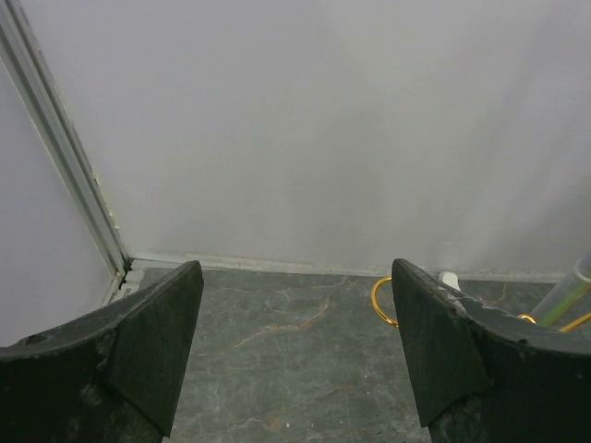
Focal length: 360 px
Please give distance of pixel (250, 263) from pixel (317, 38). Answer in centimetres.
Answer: About 41.3 cm apart.
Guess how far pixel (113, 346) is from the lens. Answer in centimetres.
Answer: It's about 7.8 cm away.
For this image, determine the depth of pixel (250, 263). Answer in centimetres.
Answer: Maybe 68.3 cm.
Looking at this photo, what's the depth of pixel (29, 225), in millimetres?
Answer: Approximately 481 mm.
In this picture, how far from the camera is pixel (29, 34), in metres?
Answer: About 0.431 m from the camera.
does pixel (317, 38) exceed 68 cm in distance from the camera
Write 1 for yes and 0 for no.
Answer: 0
